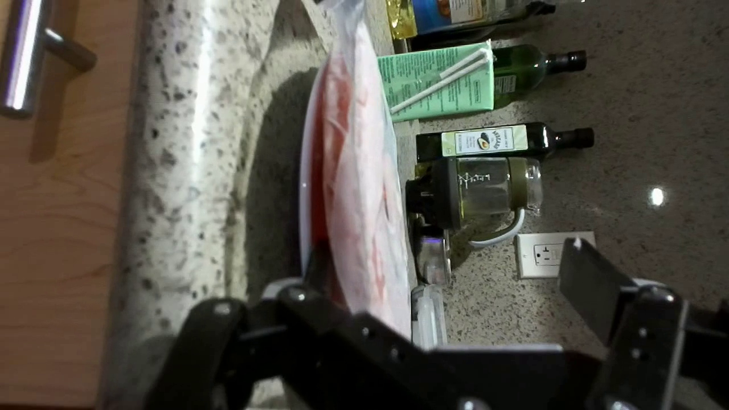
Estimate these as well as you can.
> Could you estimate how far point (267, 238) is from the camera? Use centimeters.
about 17.1 cm
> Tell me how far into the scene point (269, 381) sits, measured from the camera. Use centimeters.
about 16.5 cm
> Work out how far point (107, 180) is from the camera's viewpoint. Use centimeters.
about 17.7 cm
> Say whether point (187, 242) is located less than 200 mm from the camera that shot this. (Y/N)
Y
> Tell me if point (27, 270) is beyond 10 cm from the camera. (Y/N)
Y
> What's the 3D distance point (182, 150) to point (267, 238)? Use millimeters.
about 52 mm
